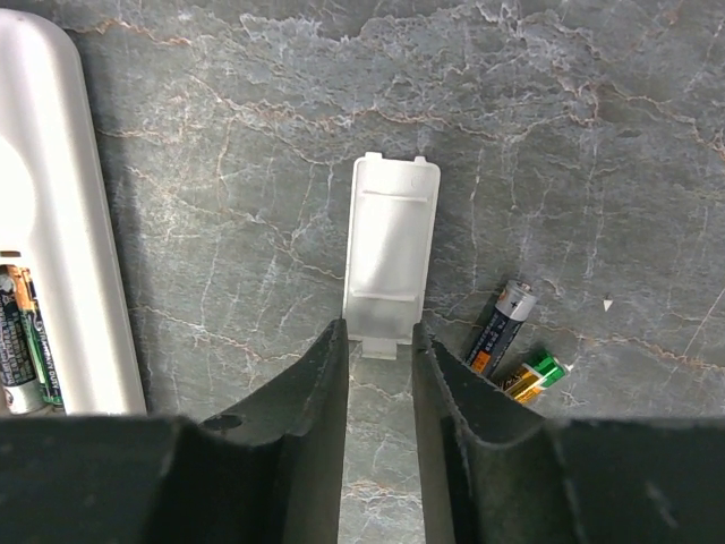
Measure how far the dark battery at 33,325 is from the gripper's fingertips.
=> 96 mm away.
